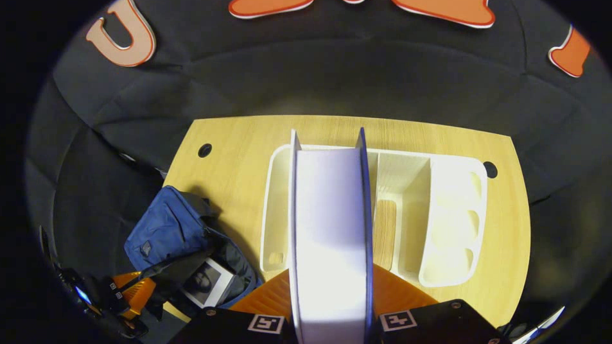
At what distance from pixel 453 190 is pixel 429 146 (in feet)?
0.849

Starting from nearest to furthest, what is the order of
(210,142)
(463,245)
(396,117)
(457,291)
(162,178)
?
(463,245) → (457,291) → (396,117) → (210,142) → (162,178)

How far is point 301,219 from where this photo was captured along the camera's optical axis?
10.0 centimetres

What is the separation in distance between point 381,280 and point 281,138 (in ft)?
1.638

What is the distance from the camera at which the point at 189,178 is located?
562 mm

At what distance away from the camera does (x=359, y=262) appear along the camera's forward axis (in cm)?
9.0

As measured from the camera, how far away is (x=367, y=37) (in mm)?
235

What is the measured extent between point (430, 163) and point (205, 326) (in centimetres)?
31.3

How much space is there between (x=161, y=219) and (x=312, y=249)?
0.467m

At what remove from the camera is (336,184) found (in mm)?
105

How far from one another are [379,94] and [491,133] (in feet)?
1.299

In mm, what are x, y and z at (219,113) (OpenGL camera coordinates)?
(-263, 208, -590)

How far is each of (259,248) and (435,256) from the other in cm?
34.7

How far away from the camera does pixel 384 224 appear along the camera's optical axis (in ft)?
1.298

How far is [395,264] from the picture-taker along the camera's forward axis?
0.357 m

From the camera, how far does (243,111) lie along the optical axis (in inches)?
22.60

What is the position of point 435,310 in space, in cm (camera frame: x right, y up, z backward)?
(5.3, -6.4, -5.7)

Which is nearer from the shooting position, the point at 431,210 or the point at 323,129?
the point at 431,210

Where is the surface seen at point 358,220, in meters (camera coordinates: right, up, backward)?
(0.025, -0.026, -0.097)

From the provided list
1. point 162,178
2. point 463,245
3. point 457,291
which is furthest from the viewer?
point 162,178

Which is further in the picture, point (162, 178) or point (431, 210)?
point (162, 178)

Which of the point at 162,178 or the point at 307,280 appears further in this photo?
the point at 162,178

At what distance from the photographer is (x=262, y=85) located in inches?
16.37
